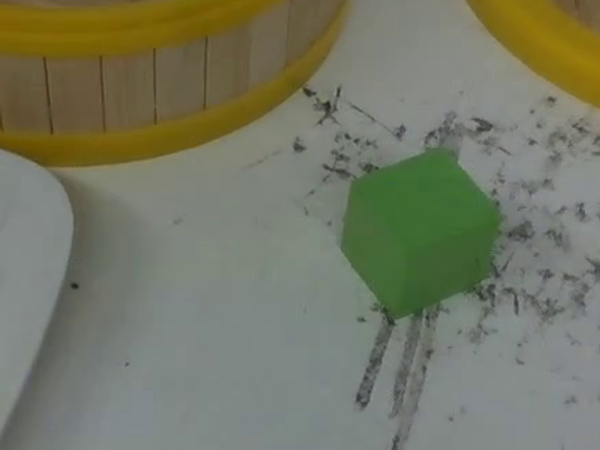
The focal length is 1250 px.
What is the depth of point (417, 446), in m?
0.373
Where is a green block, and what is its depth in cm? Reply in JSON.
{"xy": [420, 221], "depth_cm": 38.2}
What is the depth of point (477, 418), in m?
0.379
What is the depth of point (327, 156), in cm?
44.7
